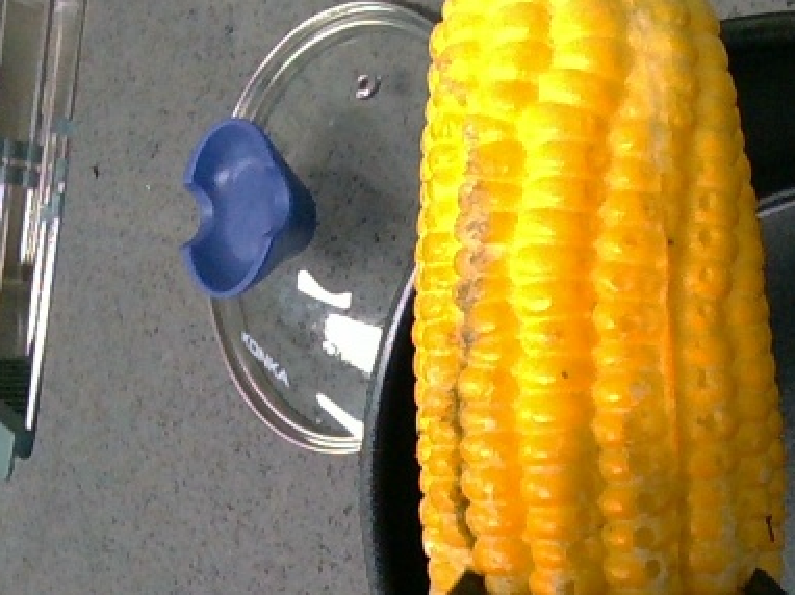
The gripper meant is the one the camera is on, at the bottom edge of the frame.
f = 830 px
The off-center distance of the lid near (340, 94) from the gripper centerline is 82 mm left.
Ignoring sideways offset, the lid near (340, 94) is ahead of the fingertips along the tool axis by 273 mm.
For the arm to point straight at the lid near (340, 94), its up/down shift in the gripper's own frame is 10 mm up.
